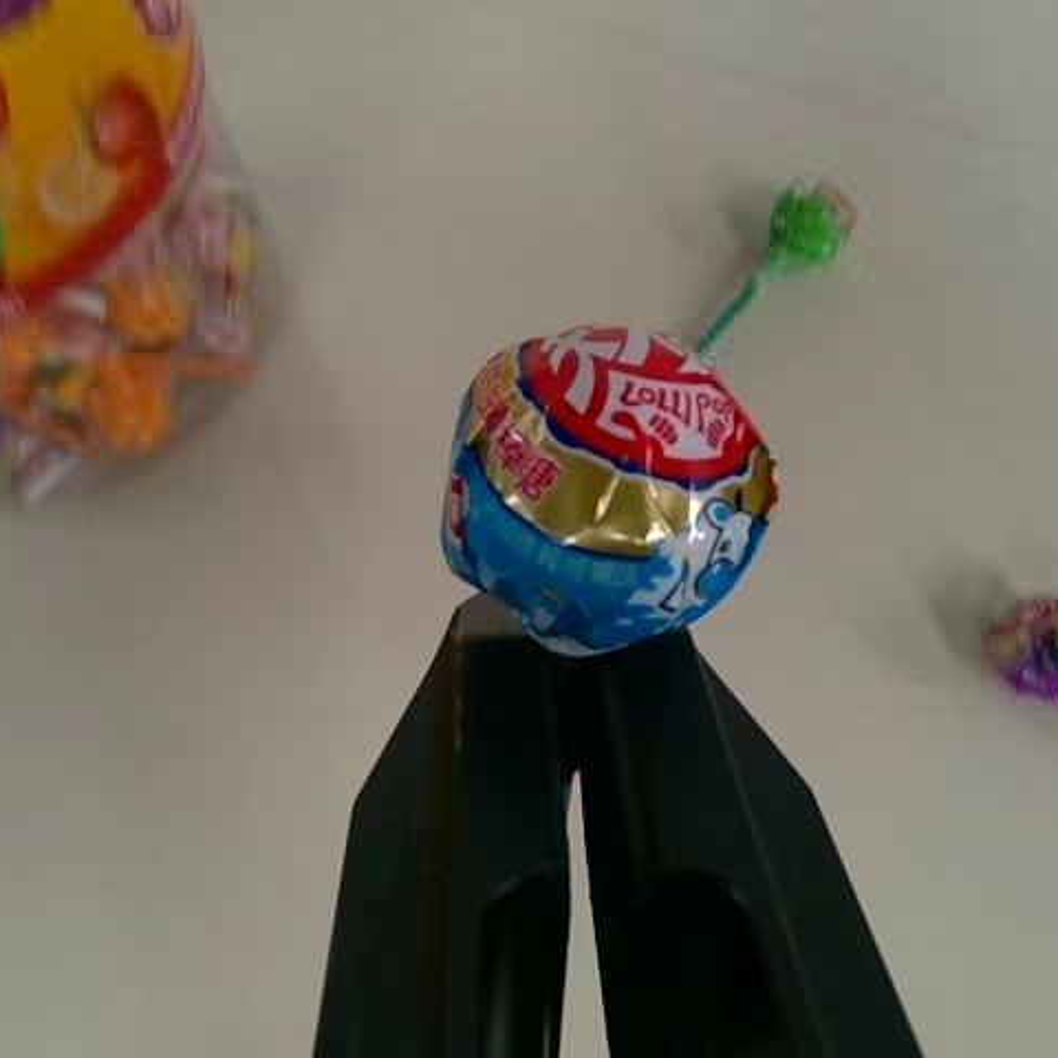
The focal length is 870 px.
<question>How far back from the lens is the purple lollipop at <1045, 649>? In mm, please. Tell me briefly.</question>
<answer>The purple lollipop at <1045, 649> appears at a camera distance of 200 millimetres.</answer>
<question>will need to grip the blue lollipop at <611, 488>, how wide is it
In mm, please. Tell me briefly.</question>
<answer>The real width of the blue lollipop at <611, 488> is roughly 29 millimetres.</answer>
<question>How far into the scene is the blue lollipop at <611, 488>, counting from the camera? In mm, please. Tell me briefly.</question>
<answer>The distance between the lens and the blue lollipop at <611, 488> is 67 millimetres.</answer>
